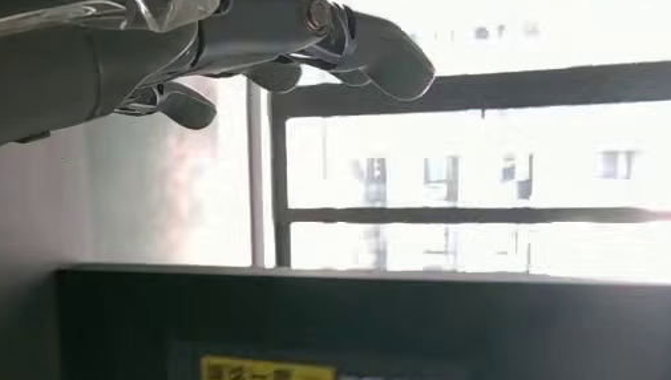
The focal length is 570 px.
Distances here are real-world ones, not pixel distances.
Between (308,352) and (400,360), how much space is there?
0.189 feet

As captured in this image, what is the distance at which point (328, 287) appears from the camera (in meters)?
0.36

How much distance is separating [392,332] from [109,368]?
0.676 feet

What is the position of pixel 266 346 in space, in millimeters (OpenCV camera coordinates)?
(-45, 102, 365)

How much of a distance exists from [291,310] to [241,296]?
36 mm

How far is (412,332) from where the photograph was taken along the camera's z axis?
34.6 cm

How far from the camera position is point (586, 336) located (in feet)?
1.08

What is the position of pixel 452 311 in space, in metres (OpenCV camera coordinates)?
(0.068, 0.072, 0.342)

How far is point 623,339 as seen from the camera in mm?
327

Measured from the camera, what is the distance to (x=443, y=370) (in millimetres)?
342

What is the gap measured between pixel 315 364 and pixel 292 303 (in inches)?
1.62

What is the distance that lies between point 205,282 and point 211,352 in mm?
48

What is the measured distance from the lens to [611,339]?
0.33m

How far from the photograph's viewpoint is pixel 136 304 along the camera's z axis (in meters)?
0.39

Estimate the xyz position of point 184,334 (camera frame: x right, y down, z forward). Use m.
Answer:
(-0.104, 0.098, 0.378)

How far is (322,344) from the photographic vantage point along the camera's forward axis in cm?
35.7

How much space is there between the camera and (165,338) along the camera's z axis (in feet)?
1.25
